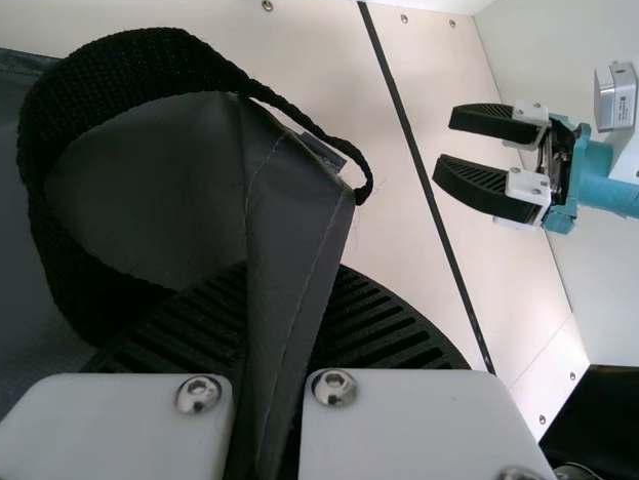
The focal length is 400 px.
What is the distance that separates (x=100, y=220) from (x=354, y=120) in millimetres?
338

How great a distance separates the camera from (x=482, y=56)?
730mm

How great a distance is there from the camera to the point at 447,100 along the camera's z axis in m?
0.64

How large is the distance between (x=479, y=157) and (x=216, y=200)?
19.96 inches

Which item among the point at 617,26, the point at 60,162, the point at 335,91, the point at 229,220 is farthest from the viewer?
the point at 617,26

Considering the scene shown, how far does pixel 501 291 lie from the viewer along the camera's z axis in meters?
0.62

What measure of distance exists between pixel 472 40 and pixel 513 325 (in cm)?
50.8

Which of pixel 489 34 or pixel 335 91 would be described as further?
pixel 489 34

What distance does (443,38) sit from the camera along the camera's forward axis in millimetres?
664

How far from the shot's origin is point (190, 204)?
0.28 metres

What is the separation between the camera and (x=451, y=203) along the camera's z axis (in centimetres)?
58.9

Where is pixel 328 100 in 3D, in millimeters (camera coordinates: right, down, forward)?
(11, -170, 483)

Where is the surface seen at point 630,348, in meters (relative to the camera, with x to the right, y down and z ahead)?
(0.528, 0.184, 0.677)

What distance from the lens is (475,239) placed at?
23.88 inches

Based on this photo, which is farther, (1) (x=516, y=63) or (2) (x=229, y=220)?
(1) (x=516, y=63)

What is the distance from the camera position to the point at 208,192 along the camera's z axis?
0.29 meters

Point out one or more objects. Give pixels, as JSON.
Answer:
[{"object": "black strap", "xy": [103, 81]}]

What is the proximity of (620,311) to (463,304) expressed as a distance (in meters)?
0.33
